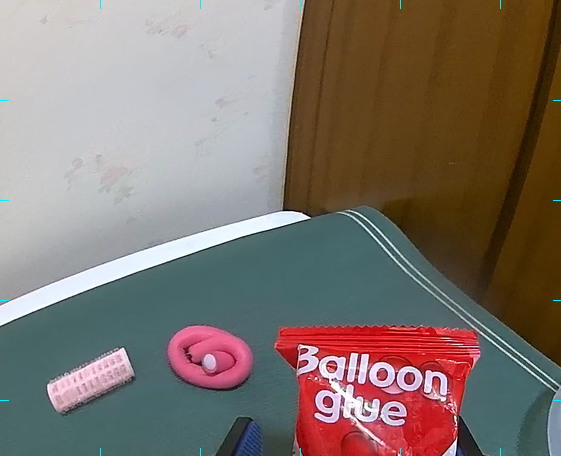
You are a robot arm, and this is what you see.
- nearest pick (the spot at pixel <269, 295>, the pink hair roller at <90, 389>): The pink hair roller at <90, 389>.
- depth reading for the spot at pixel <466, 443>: 7.8 cm.
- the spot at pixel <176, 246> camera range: 49.6 cm.
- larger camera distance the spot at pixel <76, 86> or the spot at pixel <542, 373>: The spot at pixel <76, 86>.
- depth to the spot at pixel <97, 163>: 50.5 cm.
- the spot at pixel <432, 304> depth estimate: 34.3 cm.
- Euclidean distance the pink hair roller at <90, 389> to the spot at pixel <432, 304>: 31.7 cm.
